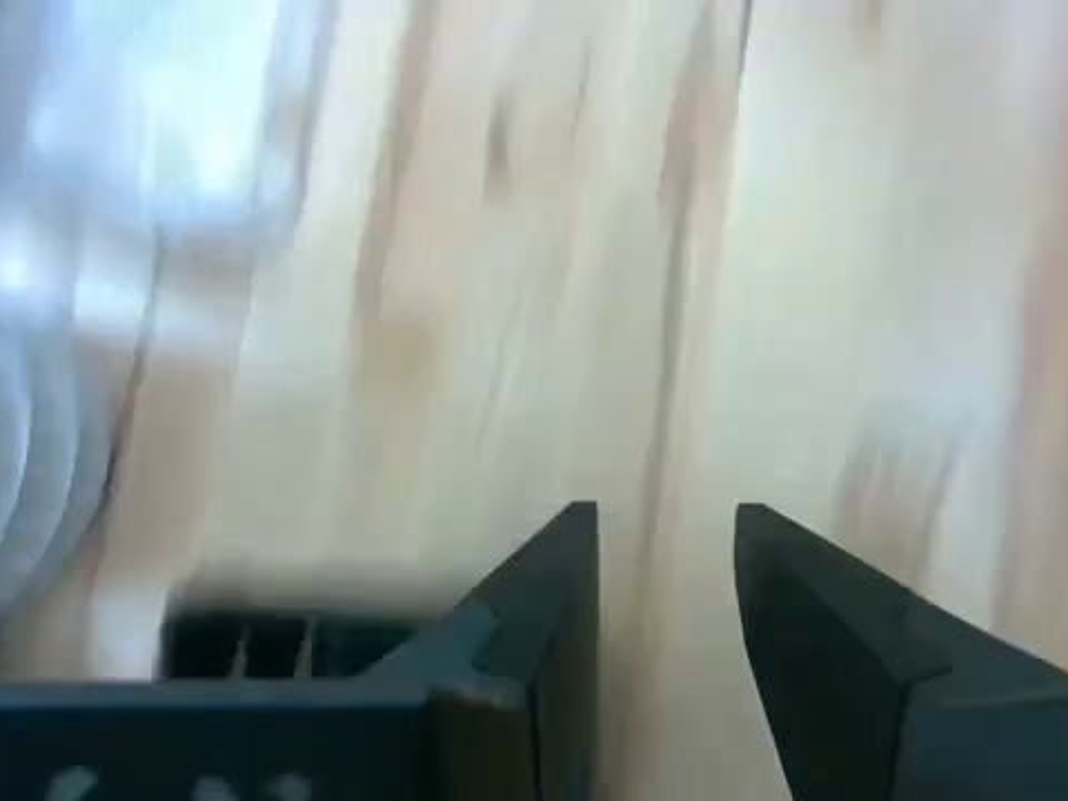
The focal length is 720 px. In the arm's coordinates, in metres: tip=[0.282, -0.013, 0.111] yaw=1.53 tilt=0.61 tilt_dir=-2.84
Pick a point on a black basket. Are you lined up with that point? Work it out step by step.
Black basket: at (274, 641)
Where the gripper would land if lowered straight down: (724, 551)
Offset right in the image ≈ -0.117 m
Offset up in the image ≈ -0.024 m
Image right, in the arm's axes = (cos(yaw), sin(yaw)) = (cos(1.53), sin(1.53)) = (0.041, 0.999)
Image up, in the arm's axes = (-sin(yaw), cos(yaw)) = (-0.999, 0.041)
Move = offset right · image right + offset up · image up = -0.117 · (0.041, 0.999) + (-0.024) · (-0.999, 0.041) = (0.019, -0.118) m
New position = tip + move = (0.282, -0.013) + (0.019, -0.118) = (0.301, -0.131) m
Length of the move = √(0.019² + (-0.118)²) = 0.120 m
Lined up (within 0.02 m)? 0.120 ≥ 0.02, so no
